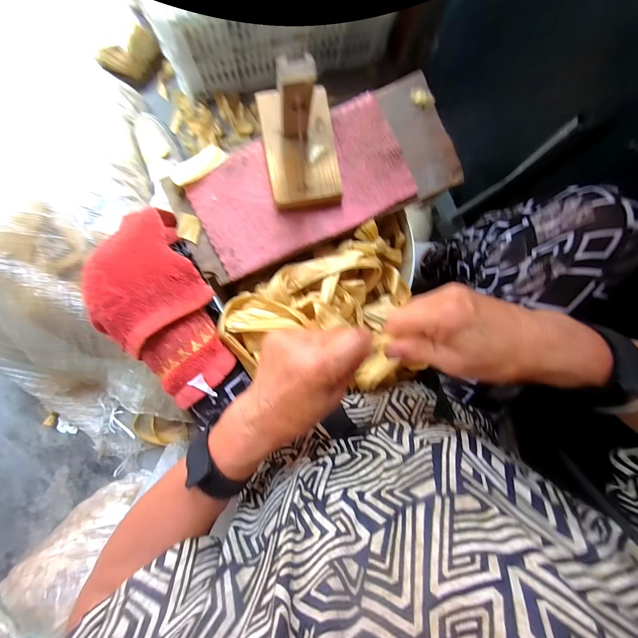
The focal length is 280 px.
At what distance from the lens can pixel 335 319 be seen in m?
0.37

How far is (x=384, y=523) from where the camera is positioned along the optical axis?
0.663 feet

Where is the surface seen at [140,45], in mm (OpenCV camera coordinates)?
(-391, -599, 622)

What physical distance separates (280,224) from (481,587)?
37.8 centimetres

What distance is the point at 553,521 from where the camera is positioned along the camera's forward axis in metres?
0.19

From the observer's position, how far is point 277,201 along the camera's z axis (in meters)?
0.36

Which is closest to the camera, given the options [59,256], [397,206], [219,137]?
[397,206]

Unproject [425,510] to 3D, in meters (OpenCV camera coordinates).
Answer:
(0.073, 0.131, 0.194)

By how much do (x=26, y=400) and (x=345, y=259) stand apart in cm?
77.6

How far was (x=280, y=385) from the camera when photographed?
0.22 meters

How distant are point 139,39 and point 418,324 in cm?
86.5

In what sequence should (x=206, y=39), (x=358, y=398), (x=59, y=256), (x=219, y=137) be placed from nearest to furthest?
(x=358, y=398) < (x=59, y=256) < (x=206, y=39) < (x=219, y=137)

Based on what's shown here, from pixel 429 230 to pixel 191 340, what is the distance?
59.3 cm

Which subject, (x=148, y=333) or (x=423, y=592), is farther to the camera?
(x=148, y=333)

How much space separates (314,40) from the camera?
62.3cm

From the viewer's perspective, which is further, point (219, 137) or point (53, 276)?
point (219, 137)

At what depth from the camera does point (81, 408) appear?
635 mm

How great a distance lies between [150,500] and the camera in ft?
0.79

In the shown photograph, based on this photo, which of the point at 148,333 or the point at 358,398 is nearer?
the point at 148,333

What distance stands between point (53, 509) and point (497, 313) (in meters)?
0.97

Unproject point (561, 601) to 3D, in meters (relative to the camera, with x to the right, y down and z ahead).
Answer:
(0.120, 0.139, 0.140)

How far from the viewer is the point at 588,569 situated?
0.521ft

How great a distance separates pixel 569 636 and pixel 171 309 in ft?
1.22
